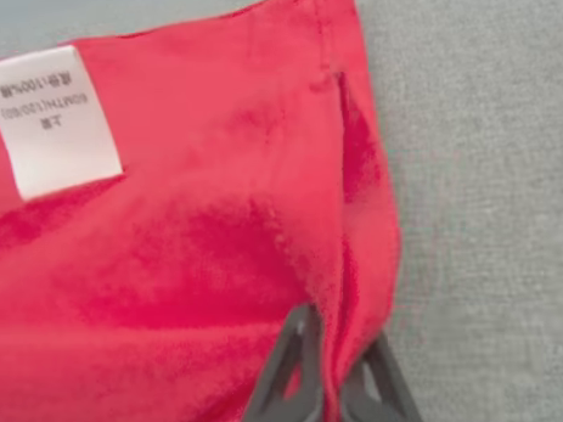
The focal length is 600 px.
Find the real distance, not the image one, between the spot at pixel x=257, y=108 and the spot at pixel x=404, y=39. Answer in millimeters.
82 millimeters.

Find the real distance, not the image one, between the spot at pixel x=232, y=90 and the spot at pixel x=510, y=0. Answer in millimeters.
124 millimeters.

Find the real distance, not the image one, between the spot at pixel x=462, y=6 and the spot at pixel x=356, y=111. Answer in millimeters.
96 millimeters.

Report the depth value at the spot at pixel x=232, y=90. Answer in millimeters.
228 millimeters.

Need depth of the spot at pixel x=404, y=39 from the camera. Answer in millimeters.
248 millimeters.

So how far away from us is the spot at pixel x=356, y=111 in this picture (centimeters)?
19.8 centimeters.

